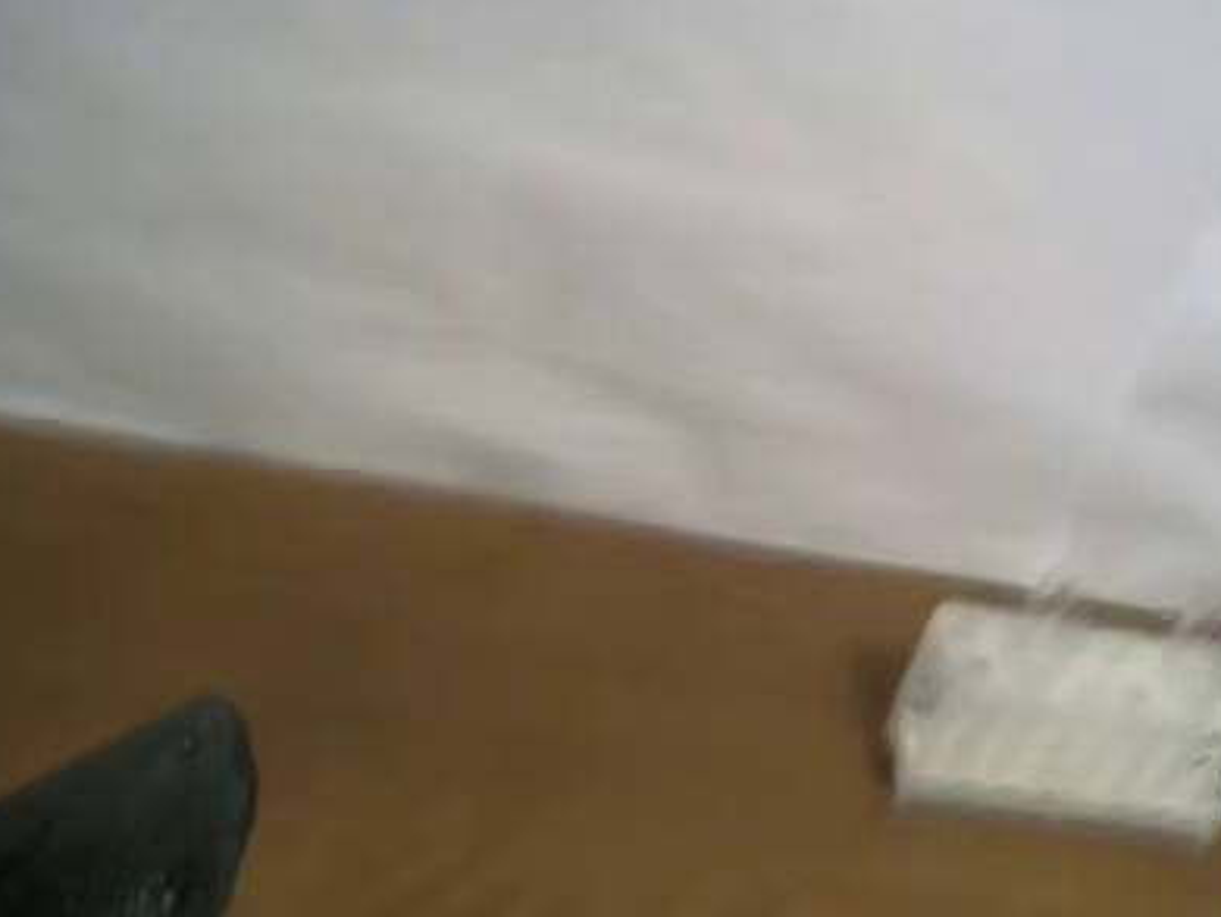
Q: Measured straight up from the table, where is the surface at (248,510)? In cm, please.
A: roughly 0 centimeters
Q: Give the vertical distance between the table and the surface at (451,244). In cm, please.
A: roughly 17 centimeters
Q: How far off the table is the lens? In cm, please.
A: roughly 43 centimeters
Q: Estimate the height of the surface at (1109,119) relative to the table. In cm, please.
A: roughly 31 centimeters
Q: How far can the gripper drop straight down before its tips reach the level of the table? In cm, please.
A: roughly 35 centimeters
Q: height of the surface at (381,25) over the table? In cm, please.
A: roughly 28 centimeters
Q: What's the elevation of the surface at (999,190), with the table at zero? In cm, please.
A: roughly 26 centimeters
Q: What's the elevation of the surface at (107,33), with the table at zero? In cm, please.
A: roughly 25 centimeters
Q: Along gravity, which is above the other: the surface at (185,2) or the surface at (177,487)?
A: the surface at (185,2)
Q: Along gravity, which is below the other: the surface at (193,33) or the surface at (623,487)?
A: the surface at (623,487)
